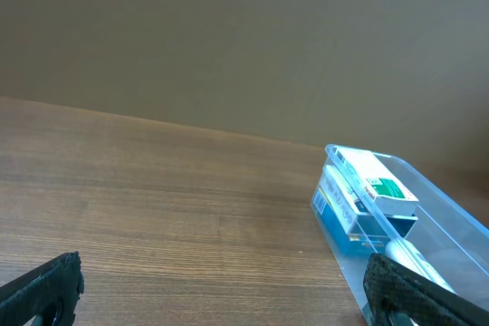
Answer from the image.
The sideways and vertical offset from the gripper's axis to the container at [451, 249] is 26 centimetres to the right and 17 centimetres down.
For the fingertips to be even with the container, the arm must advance 19 centimetres.
